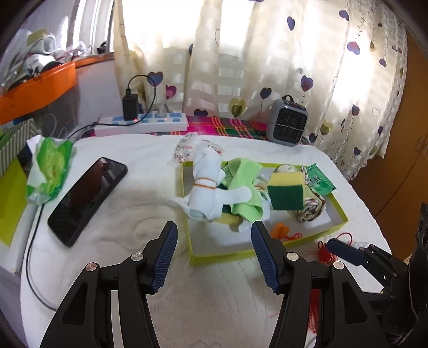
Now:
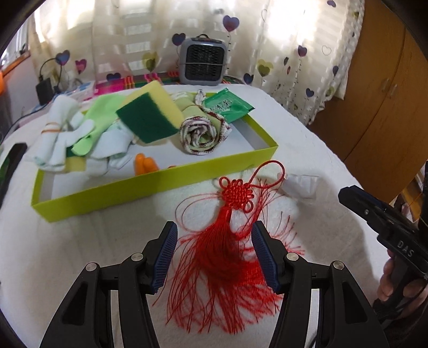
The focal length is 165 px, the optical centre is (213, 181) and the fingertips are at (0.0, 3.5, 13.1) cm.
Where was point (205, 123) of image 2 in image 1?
[316, 204]
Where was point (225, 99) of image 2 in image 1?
[315, 175]
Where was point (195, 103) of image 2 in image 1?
[305, 182]
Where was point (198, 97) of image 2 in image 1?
[304, 174]
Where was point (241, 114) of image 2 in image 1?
[327, 191]
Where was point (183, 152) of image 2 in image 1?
[295, 219]
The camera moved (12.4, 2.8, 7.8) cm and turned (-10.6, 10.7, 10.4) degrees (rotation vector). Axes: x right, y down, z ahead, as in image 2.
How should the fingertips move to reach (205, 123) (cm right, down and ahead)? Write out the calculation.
In image 1: (316, 204)
Lens distortion: too large to triangulate
Depth ≈ 16.5 cm
Right of the camera ≈ -0.8 cm
Down from the camera ≈ -6.1 cm
From the fingertips = (right, down, depth) − fingertips = (-0.8, -6.1, 16.5) − (0.0, 3.5, 13.1) = (-0.8, -9.6, 3.4) cm
Is that point where the fingertips would close? no
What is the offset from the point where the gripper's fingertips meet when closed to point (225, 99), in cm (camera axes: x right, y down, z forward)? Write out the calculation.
In image 1: (315, 175)
Lens distortion: too large to triangulate
Depth ≈ 24.2 cm
Right of the camera ≈ 1.8 cm
Down from the camera ≈ -13.3 cm
From the fingertips = (right, down, depth) − fingertips = (1.8, -13.3, 24.2) − (0.0, 3.5, 13.1) = (1.8, -16.8, 11.1) cm
Is that point where the fingertips would close? no
